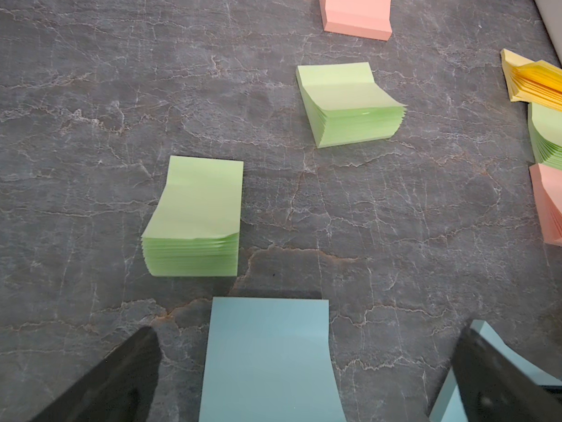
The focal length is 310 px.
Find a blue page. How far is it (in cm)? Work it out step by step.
Position in the image: (269, 397)
Endpoints: (204, 372), (333, 371)
Size in the image = √((333 - 204)² + (372 - 371)²) = 129 px
True size ≈ 7.5 cm
Depth = focal length × true size / size in the image = 310 × 7.5 / 129 = 18.0 cm
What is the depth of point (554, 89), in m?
0.348
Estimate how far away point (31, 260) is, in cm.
17.8
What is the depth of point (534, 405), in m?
0.061
